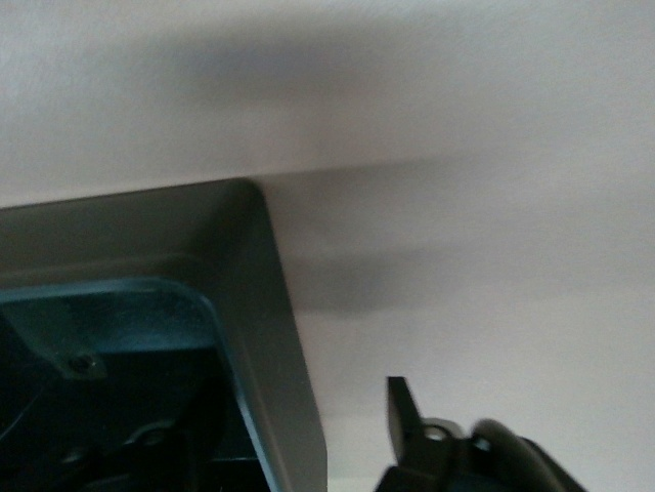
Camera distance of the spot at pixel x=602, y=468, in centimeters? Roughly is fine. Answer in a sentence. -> From where the picture was taken, the spot at pixel x=602, y=468 is about 28 centimeters away.
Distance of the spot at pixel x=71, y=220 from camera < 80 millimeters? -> No
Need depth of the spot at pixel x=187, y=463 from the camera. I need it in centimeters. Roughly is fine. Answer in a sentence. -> The spot at pixel x=187, y=463 has a depth from the camera of 12 centimeters.
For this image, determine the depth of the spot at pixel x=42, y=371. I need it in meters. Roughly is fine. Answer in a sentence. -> The camera is separated from the spot at pixel x=42, y=371 by 0.25 meters.
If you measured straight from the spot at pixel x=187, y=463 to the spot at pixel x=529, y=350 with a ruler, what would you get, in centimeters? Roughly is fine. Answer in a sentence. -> A string stretched from the spot at pixel x=187, y=463 to the spot at pixel x=529, y=350 would measure 20 centimeters.
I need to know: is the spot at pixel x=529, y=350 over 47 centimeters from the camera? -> No
